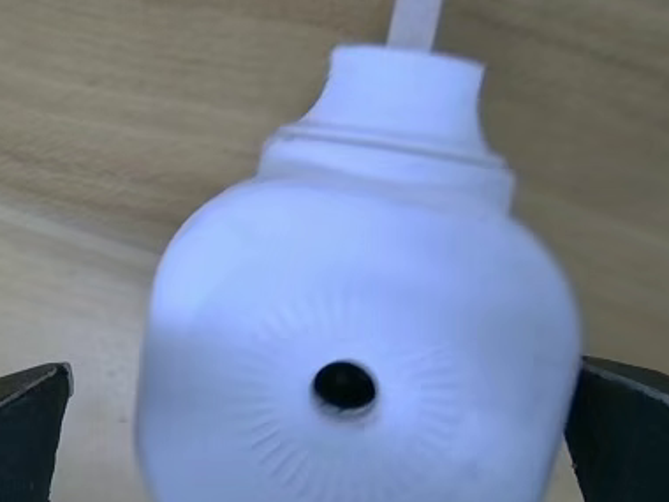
Looking at this photo, what's the depth of the heater at column 354, row 390, in m?
0.085

Looking at this photo, what's the depth of the spot at pixel column 638, row 11, in m?
0.110

Looking at this photo, what's the depth of the spot at pixel column 298, row 442, in m?
0.085

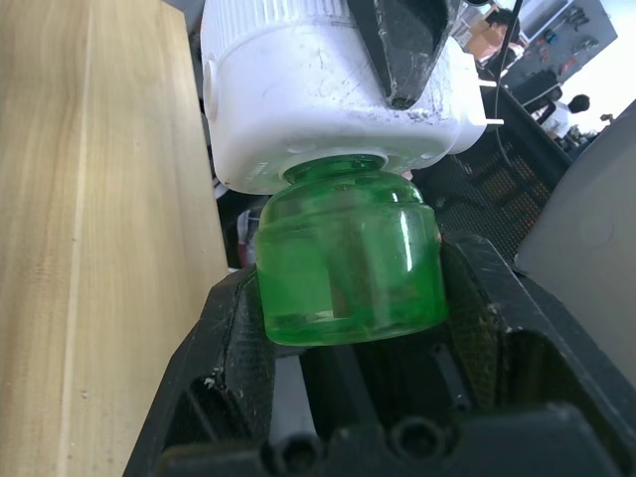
Looking at this photo, what's the depth of the green bottle at column 349, row 260, in m?
0.077

Looking at this photo, what's the depth of the spot at pixel column 364, row 173, in m?
0.082

Looking at this photo, what's the depth of the spot at pixel column 65, row 315, in m?
0.183

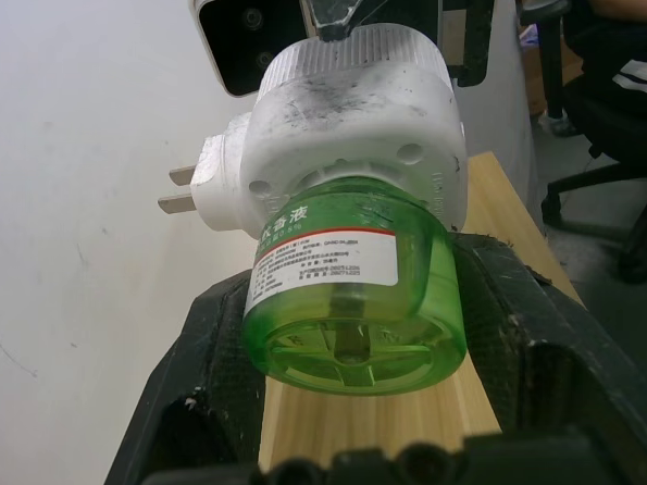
Looking at this photo, what's the depth of the green liquid bottle at column 349, row 291, in m?
0.065

Looking at this photo, what's the depth of the spot at pixel column 447, row 94, in m?
0.092

Looking at this photo, what's the depth of the spot at pixel column 389, row 48, in m?
0.095

